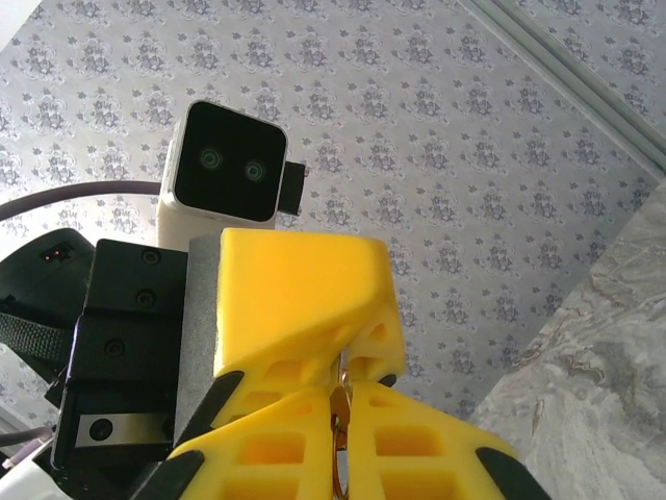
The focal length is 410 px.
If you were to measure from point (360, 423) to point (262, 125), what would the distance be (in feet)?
0.433

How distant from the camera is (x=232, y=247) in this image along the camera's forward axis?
9.2cm

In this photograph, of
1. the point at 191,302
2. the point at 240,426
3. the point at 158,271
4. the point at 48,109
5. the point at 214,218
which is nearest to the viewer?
the point at 240,426

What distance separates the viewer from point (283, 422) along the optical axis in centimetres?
7.2

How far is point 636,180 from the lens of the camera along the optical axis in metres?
0.684

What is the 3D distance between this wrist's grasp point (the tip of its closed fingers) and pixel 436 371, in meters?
0.638

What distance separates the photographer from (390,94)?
665 mm

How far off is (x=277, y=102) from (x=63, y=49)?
1.156ft

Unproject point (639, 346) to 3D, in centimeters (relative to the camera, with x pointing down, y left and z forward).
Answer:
(10.7, -34.1, 45.0)

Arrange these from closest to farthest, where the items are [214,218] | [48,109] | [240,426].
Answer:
[240,426]
[214,218]
[48,109]

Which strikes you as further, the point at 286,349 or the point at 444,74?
the point at 444,74

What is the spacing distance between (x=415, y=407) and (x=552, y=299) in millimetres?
708

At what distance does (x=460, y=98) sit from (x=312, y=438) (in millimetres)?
698

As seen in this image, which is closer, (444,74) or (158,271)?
(158,271)

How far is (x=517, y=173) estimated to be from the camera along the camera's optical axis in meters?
0.678

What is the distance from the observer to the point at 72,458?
0.115 meters

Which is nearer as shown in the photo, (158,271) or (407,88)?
(158,271)

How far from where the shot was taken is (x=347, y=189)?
0.668m

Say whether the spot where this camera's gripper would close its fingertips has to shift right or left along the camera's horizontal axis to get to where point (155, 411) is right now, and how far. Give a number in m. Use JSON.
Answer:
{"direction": "left", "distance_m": 0.058}

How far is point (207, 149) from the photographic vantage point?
6.17 inches

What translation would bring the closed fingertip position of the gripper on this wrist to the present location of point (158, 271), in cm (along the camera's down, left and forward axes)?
(-2.8, 6.0, 4.4)

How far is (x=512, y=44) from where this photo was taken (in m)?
0.663

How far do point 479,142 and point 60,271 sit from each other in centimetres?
64.0

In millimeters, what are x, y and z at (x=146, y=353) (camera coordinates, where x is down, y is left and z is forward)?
(33, 60, 128)

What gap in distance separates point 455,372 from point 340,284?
0.666 m

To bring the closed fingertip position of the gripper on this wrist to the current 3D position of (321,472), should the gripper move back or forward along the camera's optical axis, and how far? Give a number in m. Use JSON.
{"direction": "back", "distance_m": 0.035}

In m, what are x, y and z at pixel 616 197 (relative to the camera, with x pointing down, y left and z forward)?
(-0.090, -0.480, 0.684)
